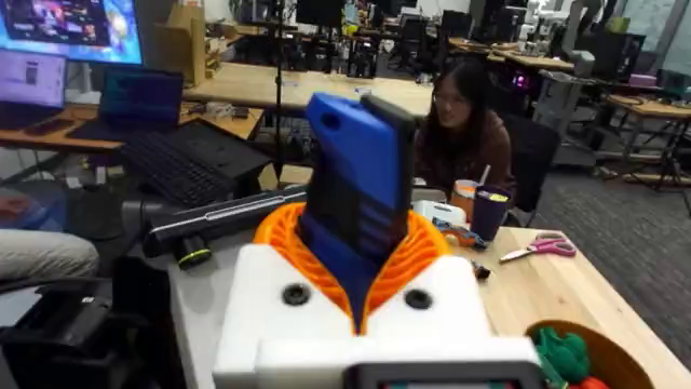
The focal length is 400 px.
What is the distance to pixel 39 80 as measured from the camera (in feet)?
5.24

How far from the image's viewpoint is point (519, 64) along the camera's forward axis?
3718 millimetres

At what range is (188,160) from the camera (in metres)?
1.08

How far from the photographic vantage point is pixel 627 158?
358.5 cm

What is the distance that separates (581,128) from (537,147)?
3.11 m

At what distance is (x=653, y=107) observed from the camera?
10.407 ft

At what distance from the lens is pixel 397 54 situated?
4.72 meters

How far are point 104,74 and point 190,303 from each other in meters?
1.76

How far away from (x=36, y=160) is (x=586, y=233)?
10.005ft

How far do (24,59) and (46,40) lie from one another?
11.6cm

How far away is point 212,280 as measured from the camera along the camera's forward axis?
0.748 feet

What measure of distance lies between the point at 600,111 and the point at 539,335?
13.278 feet

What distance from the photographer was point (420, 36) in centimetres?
457.9

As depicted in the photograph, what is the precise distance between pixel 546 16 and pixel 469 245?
15.202 ft

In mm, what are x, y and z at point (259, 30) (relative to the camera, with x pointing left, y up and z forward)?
(946, 1655, 4127)

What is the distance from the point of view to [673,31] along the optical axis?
416.6cm

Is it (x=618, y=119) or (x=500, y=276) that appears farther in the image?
(x=618, y=119)

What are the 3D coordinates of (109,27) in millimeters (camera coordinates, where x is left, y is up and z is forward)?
(977, 657, 1602)

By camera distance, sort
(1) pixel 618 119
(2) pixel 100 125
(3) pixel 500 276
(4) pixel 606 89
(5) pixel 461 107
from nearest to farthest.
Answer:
(3) pixel 500 276 → (5) pixel 461 107 → (2) pixel 100 125 → (4) pixel 606 89 → (1) pixel 618 119

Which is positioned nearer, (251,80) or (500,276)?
(500,276)

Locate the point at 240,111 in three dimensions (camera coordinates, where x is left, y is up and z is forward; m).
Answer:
(0.518, 0.364, 1.860)

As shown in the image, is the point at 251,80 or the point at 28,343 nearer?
the point at 28,343

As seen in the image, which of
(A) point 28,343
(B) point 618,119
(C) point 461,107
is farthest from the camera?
(B) point 618,119
